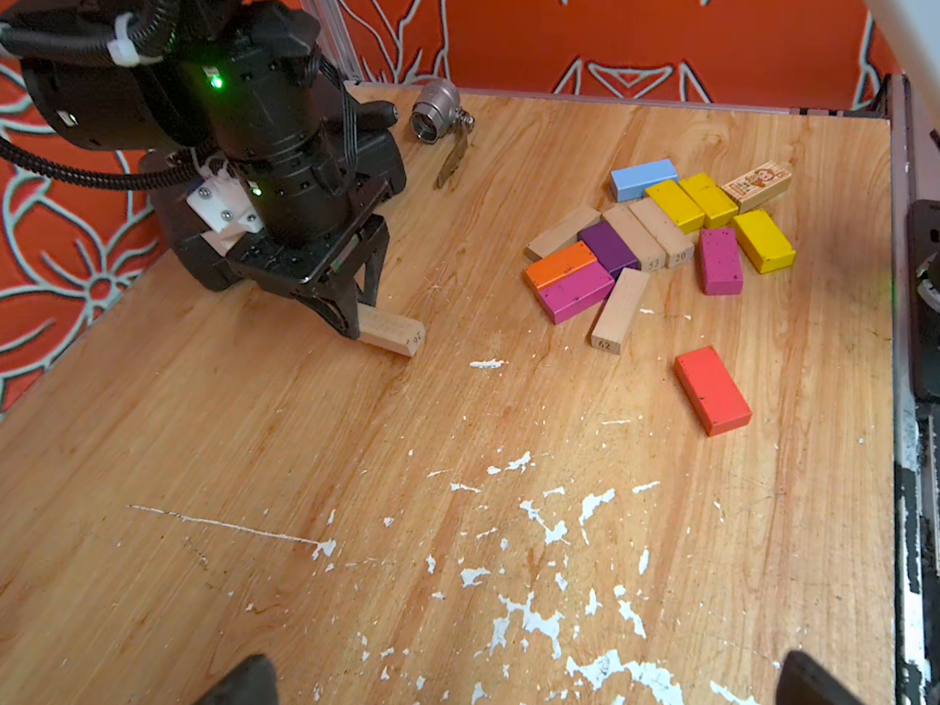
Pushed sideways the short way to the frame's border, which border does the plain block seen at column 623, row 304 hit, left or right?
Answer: right
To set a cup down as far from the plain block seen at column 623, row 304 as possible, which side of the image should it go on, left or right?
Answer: left
